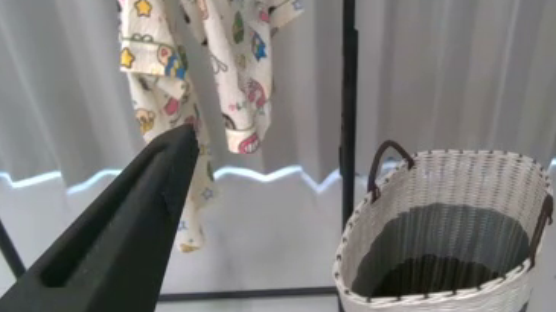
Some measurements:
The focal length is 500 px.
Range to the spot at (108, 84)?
1.59 meters, roughly.
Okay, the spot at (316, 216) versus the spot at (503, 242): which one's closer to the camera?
The spot at (503, 242), by the look of it.
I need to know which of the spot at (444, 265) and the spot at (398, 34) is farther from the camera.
It's the spot at (398, 34).
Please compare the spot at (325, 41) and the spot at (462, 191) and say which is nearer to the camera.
Pretty sure it's the spot at (462, 191).
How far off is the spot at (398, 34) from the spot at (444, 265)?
I'd say 0.67 meters.
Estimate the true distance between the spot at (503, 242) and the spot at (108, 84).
They're about 1.23 meters apart.
